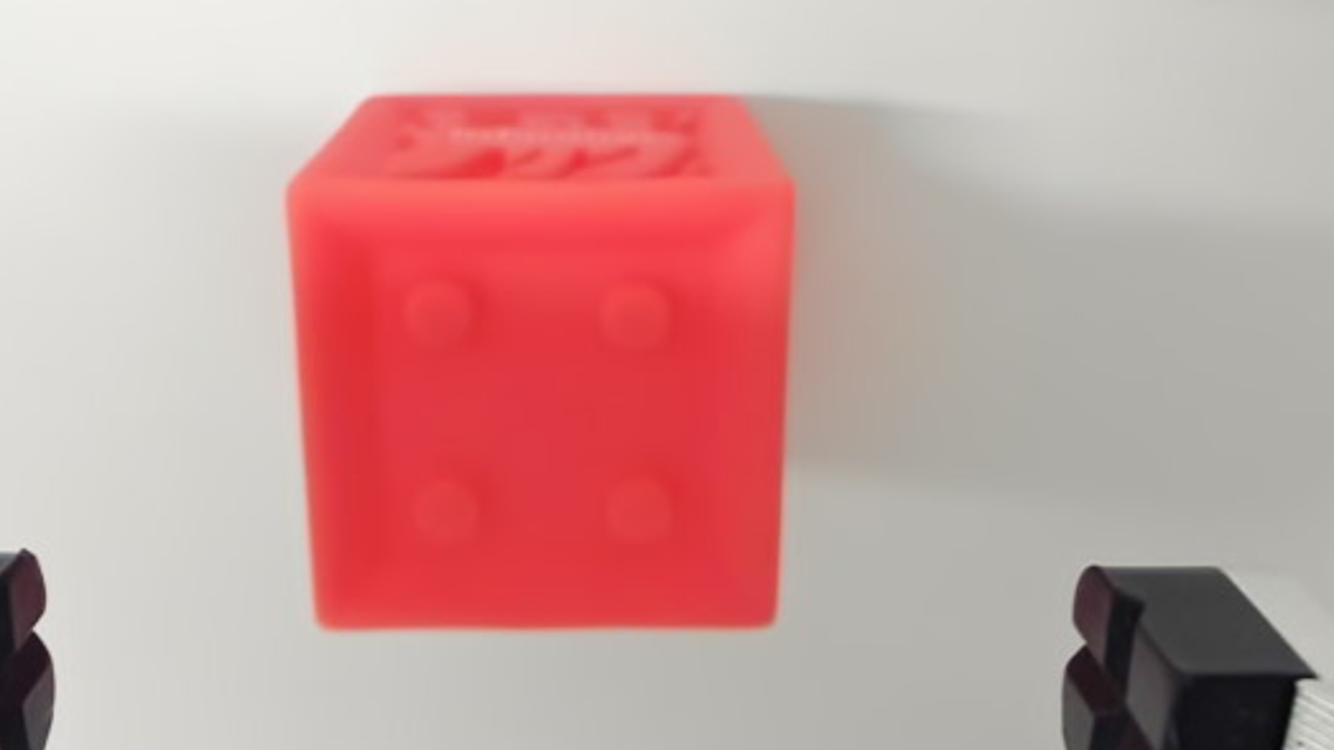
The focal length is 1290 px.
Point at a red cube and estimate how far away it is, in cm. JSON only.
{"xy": [544, 281], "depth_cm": 14.1}
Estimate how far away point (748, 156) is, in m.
0.15
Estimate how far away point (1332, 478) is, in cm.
19.8
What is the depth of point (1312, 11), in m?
0.18
